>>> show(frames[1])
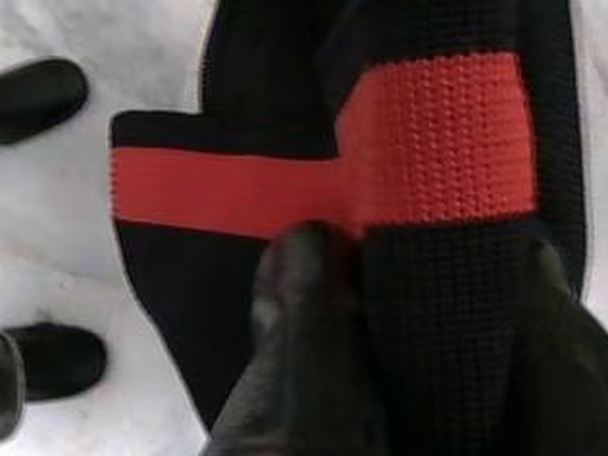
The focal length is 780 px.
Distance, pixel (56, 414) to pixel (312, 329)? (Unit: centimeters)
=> 71.5
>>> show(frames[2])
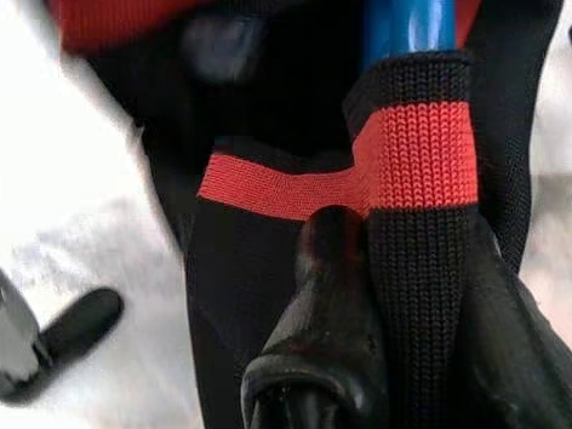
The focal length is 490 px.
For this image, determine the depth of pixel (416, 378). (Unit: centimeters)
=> 6.1
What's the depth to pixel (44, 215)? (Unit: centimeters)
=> 73.3
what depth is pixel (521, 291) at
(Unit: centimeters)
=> 6.1
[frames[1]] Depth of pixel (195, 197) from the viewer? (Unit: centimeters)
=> 13.2
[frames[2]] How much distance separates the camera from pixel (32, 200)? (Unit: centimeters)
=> 73.7
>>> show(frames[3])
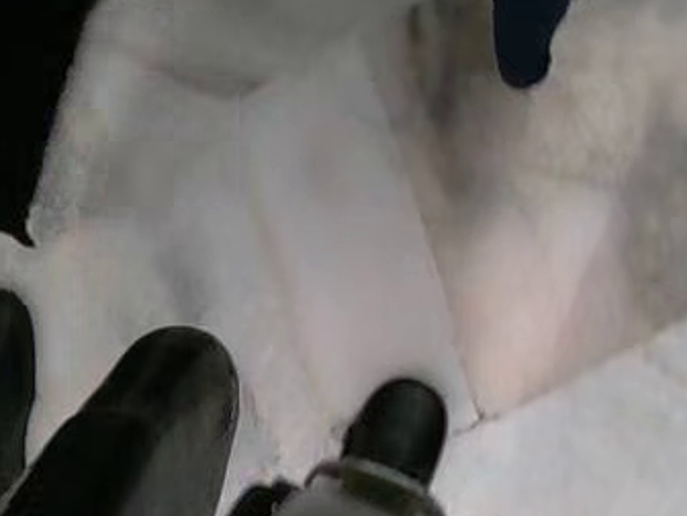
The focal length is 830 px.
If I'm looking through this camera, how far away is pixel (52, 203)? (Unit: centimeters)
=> 66.8
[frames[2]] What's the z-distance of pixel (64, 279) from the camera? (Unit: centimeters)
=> 70.9
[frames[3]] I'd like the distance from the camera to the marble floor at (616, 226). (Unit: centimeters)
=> 61.7
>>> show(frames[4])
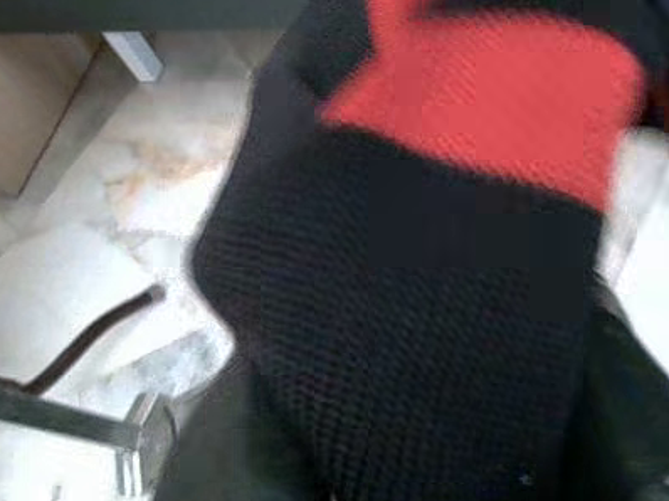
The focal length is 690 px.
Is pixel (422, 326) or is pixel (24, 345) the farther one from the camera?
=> pixel (24, 345)
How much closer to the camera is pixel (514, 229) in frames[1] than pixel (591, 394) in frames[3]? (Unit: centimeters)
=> 55.0
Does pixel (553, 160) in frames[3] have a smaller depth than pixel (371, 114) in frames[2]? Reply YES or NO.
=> NO
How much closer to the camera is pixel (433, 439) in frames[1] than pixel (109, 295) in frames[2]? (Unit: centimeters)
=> 64.1
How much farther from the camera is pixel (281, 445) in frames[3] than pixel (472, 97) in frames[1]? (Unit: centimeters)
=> 58.1
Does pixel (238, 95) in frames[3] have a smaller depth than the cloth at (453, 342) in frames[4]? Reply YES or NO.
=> NO
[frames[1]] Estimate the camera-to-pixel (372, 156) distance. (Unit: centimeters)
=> 6.5
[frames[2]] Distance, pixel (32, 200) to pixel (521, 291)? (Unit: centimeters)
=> 78.7
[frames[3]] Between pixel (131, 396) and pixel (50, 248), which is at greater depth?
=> pixel (50, 248)
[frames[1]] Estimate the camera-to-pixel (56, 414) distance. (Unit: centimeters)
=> 72.4
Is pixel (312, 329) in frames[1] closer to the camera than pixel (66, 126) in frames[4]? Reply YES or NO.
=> YES
